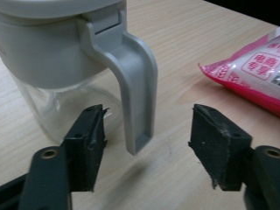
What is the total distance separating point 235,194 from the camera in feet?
0.453

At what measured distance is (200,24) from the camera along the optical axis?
333mm

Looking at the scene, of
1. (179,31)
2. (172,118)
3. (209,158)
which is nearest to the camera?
(209,158)

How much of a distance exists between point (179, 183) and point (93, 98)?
11.4 centimetres

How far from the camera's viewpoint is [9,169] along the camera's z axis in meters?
0.138

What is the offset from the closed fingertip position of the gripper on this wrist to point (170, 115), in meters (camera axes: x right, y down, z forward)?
(0.025, 0.002, 0.072)

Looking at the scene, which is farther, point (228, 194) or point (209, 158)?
point (228, 194)

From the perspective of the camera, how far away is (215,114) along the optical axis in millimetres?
88

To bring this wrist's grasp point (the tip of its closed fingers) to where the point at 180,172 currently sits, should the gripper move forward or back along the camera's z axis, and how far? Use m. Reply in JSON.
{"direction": "forward", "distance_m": 0.033}

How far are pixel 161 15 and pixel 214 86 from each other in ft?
0.653

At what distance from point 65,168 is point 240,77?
0.594 ft

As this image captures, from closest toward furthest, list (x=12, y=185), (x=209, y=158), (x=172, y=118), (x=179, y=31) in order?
(x=12, y=185), (x=209, y=158), (x=172, y=118), (x=179, y=31)

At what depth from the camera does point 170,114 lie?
186 millimetres

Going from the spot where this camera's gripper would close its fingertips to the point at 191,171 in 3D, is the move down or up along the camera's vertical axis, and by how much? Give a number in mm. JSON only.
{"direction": "down", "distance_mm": 43}

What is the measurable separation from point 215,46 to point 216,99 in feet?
0.383

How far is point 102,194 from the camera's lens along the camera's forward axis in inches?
5.18

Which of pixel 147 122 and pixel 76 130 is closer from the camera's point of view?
pixel 76 130

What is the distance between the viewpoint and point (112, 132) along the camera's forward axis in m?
0.167

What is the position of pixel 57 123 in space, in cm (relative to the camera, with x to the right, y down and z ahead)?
(-7.5, 1.7, 17.0)

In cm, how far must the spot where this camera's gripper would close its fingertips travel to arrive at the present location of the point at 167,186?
5.9

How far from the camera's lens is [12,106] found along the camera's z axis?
0.180 metres

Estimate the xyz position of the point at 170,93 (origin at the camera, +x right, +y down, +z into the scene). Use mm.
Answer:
(33, -13, 207)

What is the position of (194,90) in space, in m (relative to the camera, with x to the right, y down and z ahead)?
(0.060, -0.016, 0.213)

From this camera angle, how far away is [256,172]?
0.062 metres

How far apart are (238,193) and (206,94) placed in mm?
103

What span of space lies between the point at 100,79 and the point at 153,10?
224mm

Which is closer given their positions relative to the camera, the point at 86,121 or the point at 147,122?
the point at 86,121
